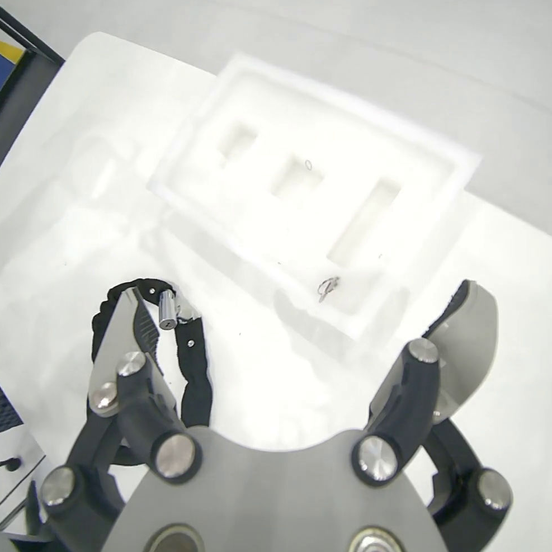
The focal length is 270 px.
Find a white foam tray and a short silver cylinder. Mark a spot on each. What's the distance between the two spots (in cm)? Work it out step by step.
White foam tray: at (308, 179), depth ~ 28.6 cm
Short silver cylinder: at (166, 305), depth ~ 30.4 cm
Difference in the image plane ~ 21.0 cm
Depth difference = 30.4 - 28.6 = 1.8 cm
Total distance = sqrt(difference in the image plane**2 + depth difference**2) = sqrt(21.0**2 + 1.8**2) = 21.1 cm
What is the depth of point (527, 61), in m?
0.83
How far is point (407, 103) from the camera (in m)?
0.92
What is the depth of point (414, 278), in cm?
27.5
